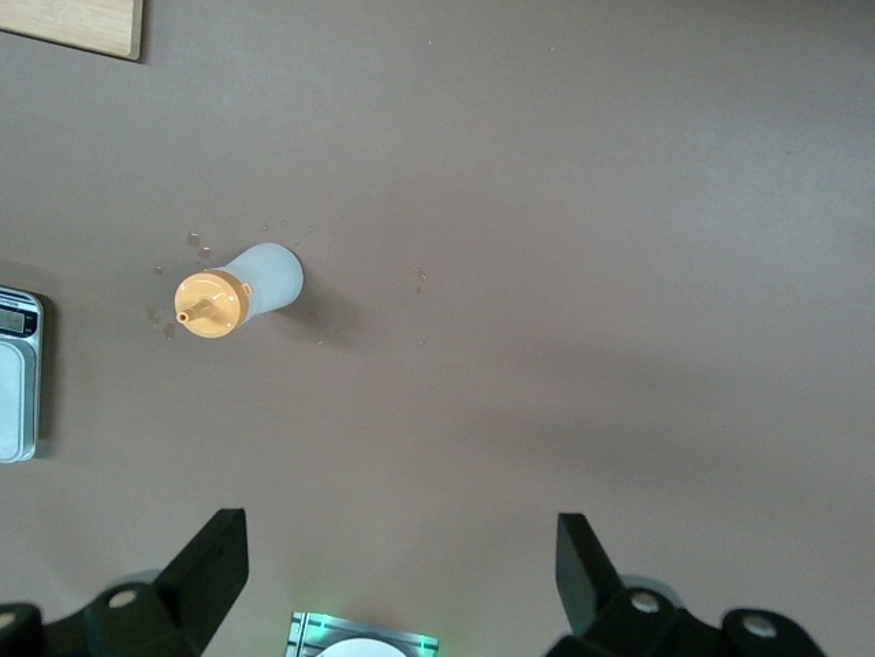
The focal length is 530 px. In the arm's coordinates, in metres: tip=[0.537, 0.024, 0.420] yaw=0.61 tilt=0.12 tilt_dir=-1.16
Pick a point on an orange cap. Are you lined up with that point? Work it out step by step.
Orange cap: pixel (211, 297)
Going straight down, the gripper lands at: (435, 296)
Offset right in the picture ≈ -0.172 m
Offset up in the picture ≈ 0.028 m
Picture right, in the arm's axes = (cos(yaw), sin(yaw)) = (cos(0.61), sin(0.61)) = (0.820, 0.573)
Picture up, in the arm's axes = (-sin(yaw), cos(yaw)) = (-0.573, 0.820)
Move = offset right · picture right + offset up · picture up = -0.172 · (0.820, 0.573) + 0.028 · (-0.573, 0.820) = (-0.157, -0.076) m
Goal = tip + move = (0.537, 0.024) + (-0.157, -0.076) = (0.380, -0.052) m
Distance to move = √((-0.157)² + (-0.076)²) = 0.174 m
Lined up (within 0.02 m)? 0.174 ≥ 0.02, so no
